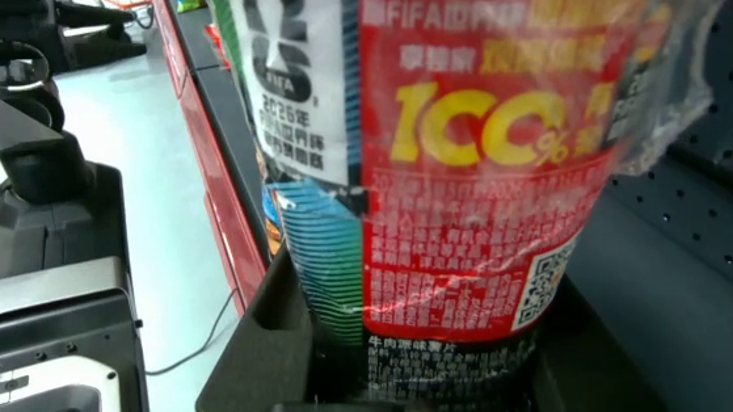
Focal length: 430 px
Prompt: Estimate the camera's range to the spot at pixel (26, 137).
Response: It's about 0.48 meters away.

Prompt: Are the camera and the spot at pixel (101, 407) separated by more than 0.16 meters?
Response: yes

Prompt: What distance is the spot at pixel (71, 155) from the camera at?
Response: Roughly 0.54 meters from the viewpoint.

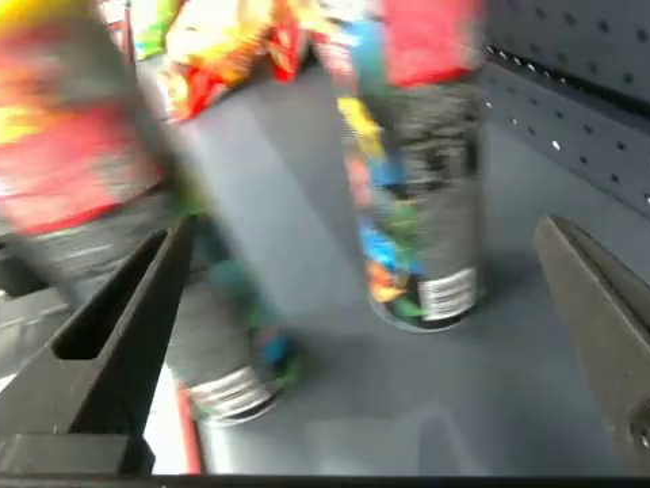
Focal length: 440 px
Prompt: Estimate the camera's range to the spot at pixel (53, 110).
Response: It's about 0.12 meters away.

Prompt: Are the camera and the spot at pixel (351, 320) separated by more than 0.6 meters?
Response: no

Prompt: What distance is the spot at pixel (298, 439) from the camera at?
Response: Roughly 0.22 meters from the viewpoint.

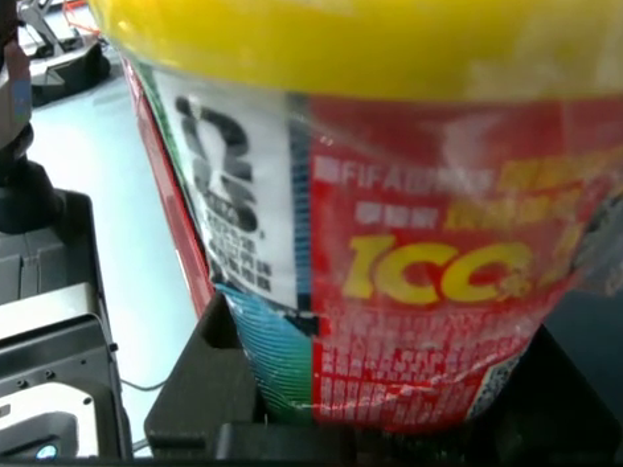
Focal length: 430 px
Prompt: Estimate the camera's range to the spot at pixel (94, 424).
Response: It's about 0.42 meters away.

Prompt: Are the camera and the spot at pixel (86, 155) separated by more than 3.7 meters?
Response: no

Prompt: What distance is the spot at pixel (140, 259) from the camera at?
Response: Roughly 1.65 meters from the viewpoint.

